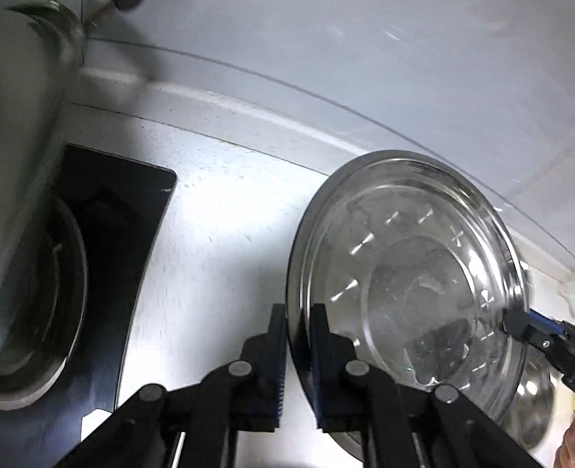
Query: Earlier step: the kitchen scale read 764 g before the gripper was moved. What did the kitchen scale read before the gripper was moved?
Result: 764 g
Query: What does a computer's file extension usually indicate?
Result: The type of file
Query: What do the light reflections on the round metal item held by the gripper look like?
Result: They are short bright streaks and spots scattered around its shiny inner surface.
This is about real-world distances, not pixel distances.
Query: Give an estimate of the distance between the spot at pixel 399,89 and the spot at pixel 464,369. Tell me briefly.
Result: About 0.257 m, straight-line.
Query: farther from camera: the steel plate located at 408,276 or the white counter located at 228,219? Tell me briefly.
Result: The white counter, it's more distant.
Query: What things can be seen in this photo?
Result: Black gripper, round metal dish, pale counter, wall, part of a black stovetop
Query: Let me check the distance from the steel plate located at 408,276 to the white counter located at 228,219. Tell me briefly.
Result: Around 0.179 m, point to point.
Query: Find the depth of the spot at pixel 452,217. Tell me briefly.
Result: About 0.180 m from the camera.
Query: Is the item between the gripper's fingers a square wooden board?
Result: No, it's round and shiny metal.
